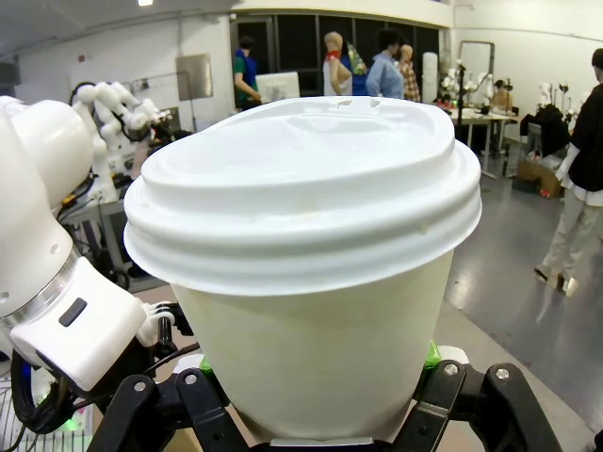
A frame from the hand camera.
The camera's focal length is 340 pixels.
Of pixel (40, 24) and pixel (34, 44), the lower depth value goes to pixel (40, 24).
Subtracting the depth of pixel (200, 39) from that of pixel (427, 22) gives 102cm.
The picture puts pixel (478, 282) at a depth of 225cm.
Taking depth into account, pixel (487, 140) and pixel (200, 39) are 506cm apart.
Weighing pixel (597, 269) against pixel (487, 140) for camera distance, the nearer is pixel (597, 269).
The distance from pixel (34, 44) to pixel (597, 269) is 840cm.
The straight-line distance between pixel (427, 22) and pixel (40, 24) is 745cm.
